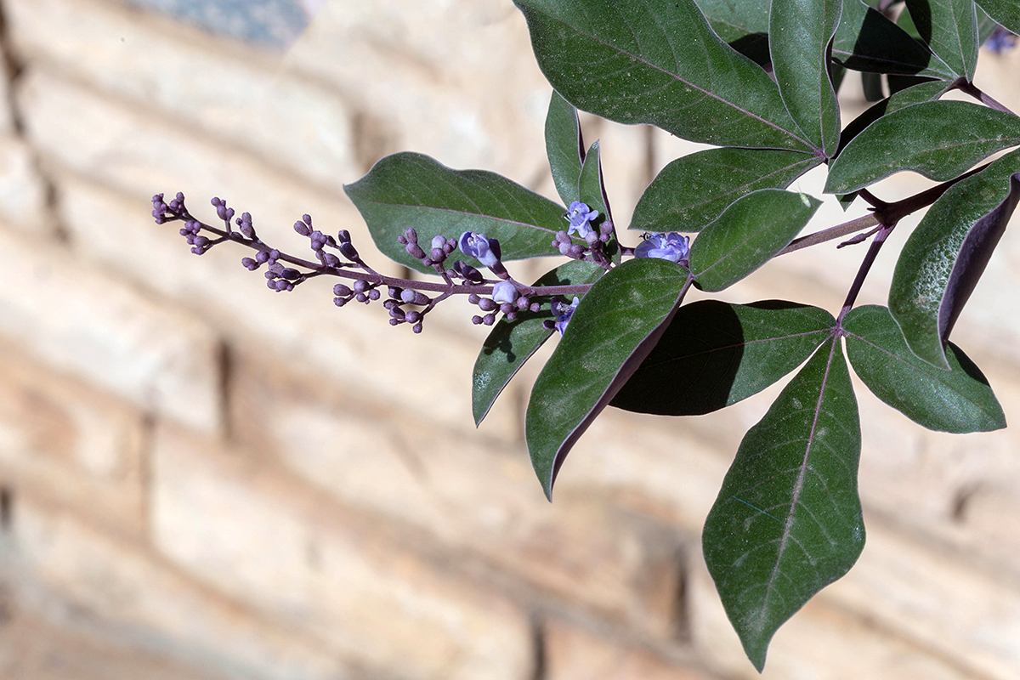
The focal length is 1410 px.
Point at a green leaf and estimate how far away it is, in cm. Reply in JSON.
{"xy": [787, 504], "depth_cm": 25.7}
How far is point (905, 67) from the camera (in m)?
0.30
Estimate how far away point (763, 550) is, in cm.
25.2
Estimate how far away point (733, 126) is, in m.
0.27
